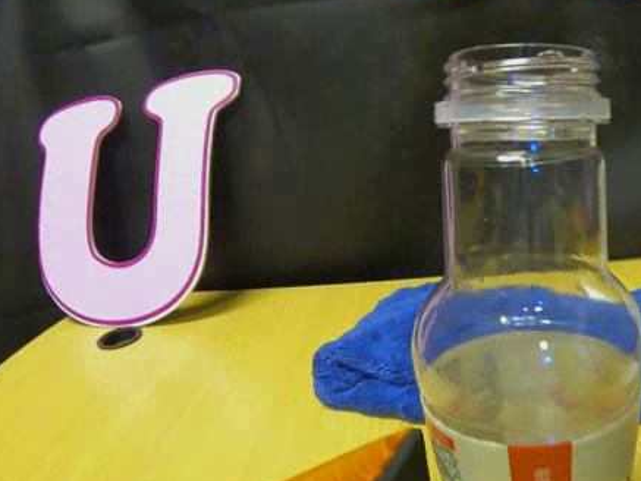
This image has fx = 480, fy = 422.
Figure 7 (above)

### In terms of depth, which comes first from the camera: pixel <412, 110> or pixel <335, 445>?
pixel <335, 445>

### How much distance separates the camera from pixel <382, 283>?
512 millimetres

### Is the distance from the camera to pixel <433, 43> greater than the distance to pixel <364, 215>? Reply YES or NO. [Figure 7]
NO

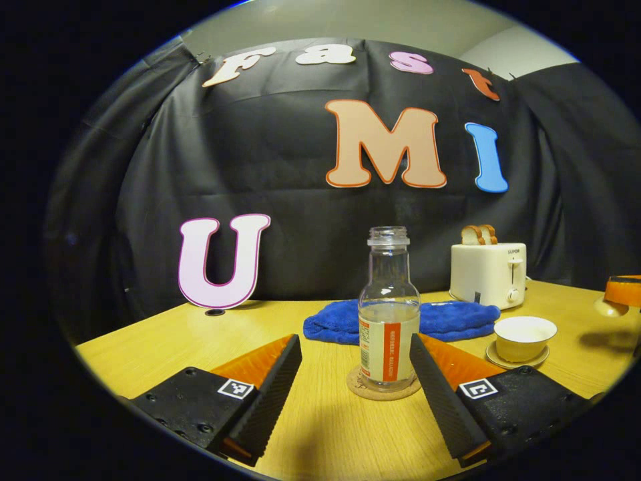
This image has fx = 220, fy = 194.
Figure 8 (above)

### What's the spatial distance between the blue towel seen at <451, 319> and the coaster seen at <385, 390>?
186 millimetres

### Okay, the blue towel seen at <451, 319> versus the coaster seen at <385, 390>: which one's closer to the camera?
the coaster

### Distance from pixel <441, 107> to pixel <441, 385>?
825 millimetres

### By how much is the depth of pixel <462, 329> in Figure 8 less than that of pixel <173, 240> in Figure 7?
229 millimetres

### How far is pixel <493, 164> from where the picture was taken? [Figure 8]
495 millimetres

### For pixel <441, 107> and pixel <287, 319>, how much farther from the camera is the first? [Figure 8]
75 millimetres

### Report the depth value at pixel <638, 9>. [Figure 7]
346 millimetres

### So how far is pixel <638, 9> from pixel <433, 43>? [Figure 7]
220 millimetres

